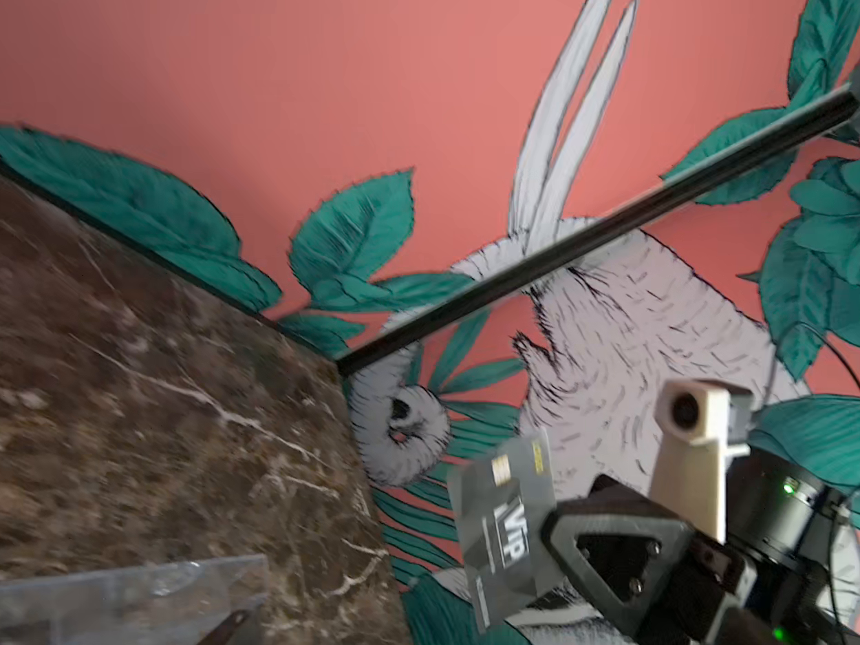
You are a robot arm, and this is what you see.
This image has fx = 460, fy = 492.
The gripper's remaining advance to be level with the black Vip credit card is 10 centimeters.
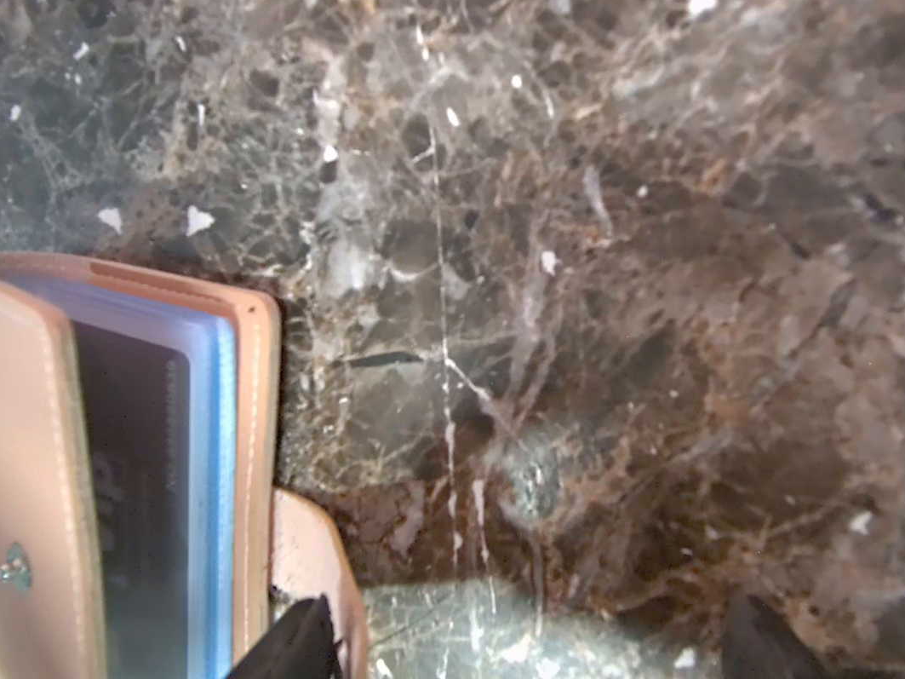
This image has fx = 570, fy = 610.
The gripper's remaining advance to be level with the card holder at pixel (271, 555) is 3 centimeters.
